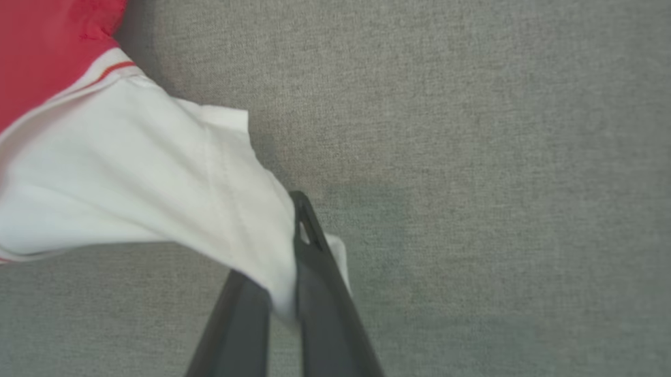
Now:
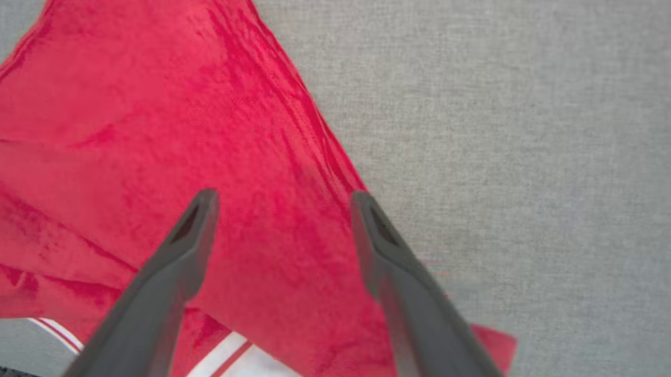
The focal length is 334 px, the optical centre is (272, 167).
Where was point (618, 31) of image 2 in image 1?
[542, 115]
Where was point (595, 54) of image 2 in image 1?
[519, 144]
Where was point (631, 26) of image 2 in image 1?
[558, 106]
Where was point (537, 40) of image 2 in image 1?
[448, 137]
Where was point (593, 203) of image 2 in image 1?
[544, 316]
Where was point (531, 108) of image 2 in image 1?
[453, 214]
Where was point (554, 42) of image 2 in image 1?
[468, 137]
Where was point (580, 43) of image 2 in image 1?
[498, 135]
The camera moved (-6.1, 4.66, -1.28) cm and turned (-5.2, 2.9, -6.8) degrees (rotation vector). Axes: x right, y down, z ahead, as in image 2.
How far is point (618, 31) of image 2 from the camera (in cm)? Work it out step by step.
In image 1: (542, 115)
Lens distortion: too large to triangulate
Depth by eye ≈ 16.1 cm
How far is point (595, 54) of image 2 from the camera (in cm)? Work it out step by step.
In image 1: (519, 144)
Lens distortion: too large to triangulate
Depth by eye ≈ 16.2 cm
